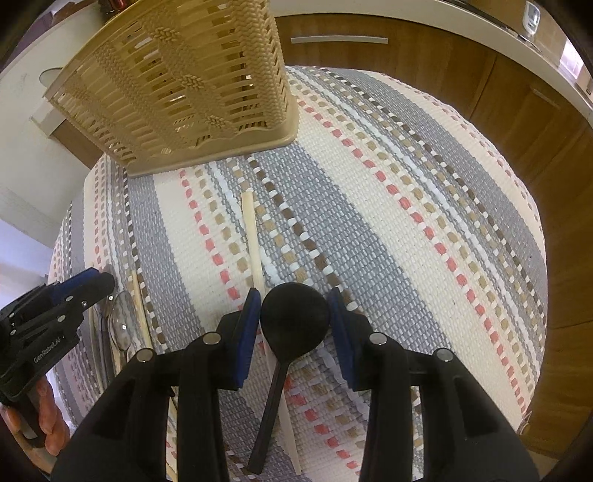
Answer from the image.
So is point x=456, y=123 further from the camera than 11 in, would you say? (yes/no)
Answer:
No.
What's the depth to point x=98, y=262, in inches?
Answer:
Its depth is about 7 in.
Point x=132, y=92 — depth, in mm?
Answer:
Depth: 96 mm.
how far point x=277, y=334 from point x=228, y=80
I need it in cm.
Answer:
Around 15 cm.
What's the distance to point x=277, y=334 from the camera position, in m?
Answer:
Somewhere near 0.11 m.
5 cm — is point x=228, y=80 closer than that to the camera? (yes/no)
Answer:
No.
